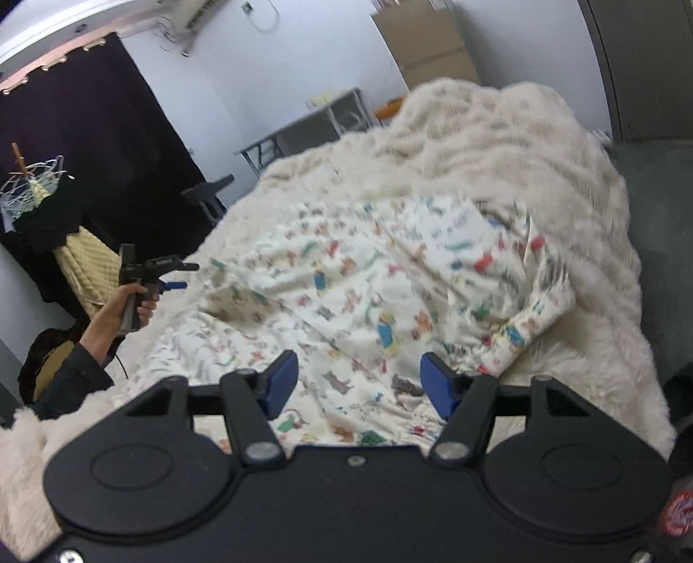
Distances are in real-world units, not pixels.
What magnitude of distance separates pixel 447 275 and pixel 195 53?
341.9cm

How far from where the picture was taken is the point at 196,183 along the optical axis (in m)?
2.256

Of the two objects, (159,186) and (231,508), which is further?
(159,186)

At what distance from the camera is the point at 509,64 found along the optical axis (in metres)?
1.447

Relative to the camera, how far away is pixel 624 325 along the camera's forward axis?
217 mm

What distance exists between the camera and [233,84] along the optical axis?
2367mm

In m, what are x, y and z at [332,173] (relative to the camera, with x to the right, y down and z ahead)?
(-0.089, -0.373, 1.051)

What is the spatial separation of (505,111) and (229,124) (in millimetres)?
2843

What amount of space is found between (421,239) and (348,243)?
9.2 centimetres

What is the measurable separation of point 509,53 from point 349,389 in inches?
81.66

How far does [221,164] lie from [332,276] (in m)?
2.757

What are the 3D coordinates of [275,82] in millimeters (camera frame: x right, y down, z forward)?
(-685, -1655, 2215)

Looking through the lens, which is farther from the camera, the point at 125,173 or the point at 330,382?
the point at 125,173

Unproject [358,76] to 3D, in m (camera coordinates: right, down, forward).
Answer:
(-0.002, -1.453, 1.936)

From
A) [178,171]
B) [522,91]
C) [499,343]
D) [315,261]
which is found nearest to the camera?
[499,343]

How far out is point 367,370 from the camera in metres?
0.206

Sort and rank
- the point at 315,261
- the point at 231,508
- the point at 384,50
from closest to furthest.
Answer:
the point at 231,508 → the point at 315,261 → the point at 384,50

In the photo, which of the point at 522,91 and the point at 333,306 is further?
the point at 522,91

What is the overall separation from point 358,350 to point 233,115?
124.25 inches

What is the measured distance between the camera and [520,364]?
0.617ft

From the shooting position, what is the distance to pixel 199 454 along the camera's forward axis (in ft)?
0.165

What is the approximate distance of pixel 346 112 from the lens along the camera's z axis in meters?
2.022

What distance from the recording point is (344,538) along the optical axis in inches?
1.43
